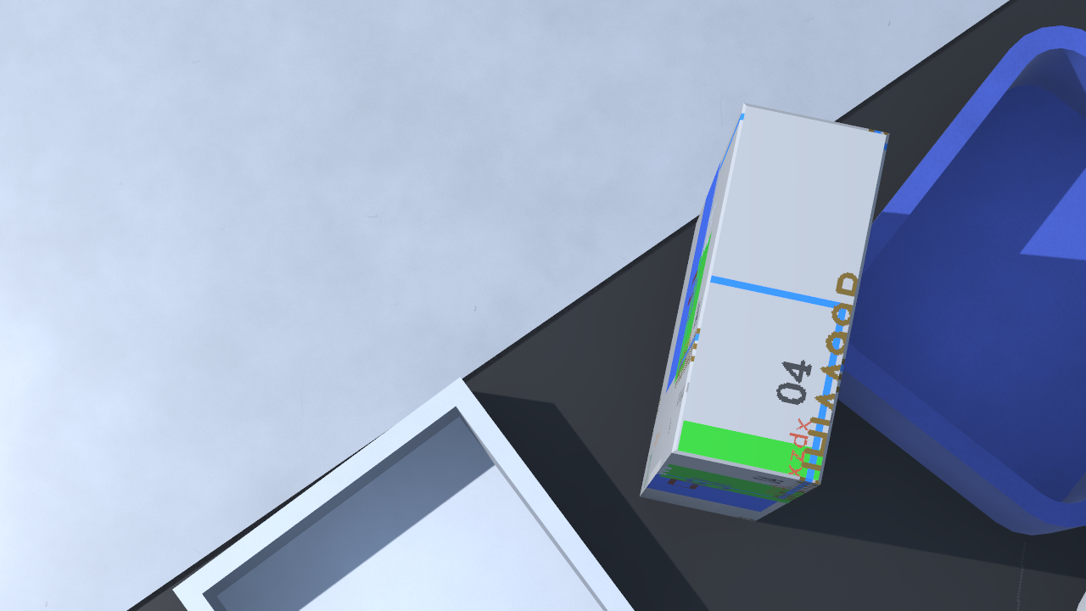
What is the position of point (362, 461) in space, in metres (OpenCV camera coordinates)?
(-0.054, 0.046, 0.723)

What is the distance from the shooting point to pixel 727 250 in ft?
1.94

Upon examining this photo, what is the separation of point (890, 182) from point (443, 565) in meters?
0.19

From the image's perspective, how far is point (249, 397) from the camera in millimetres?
1406

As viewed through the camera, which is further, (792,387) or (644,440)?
(644,440)

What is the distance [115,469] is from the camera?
1.40 m

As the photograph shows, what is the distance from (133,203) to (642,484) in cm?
73.0

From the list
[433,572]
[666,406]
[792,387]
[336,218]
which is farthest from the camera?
[336,218]

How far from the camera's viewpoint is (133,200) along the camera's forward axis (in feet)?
4.67

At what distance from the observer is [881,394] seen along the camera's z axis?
0.71 m

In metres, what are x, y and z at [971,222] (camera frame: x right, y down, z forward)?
(0.136, -0.026, 0.768)

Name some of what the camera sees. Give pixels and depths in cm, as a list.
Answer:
- box [765,315]: 59.0 cm

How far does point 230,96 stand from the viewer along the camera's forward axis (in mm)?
1431

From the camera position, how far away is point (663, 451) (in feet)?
2.09

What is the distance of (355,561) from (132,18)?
2.468 ft

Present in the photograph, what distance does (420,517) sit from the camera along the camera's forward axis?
0.75 m

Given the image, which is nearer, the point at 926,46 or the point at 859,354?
the point at 859,354

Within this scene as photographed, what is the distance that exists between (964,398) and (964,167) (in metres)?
0.07
